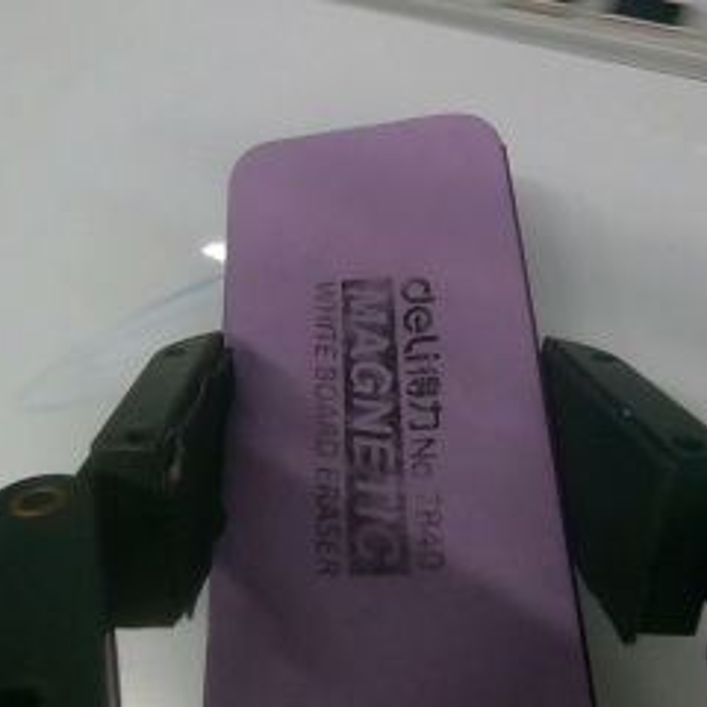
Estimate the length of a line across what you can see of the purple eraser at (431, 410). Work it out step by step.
Real size ~ 4.1 cm
Endpoints: (234, 410), (543, 410)
Size in the image = 543 - 234 = 309 px
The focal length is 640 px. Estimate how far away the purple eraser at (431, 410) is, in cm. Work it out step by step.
Depth = focal length * real size / size in the image = 640 * 4.1 / 309 = 8.5 cm
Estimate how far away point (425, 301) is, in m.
0.089
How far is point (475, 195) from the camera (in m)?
0.094
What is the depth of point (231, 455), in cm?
8.8
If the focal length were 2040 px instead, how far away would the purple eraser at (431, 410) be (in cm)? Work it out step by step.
Depth = focal length * real size / size in the image = 2040 * 4.1 / 309 = 27.1 cm
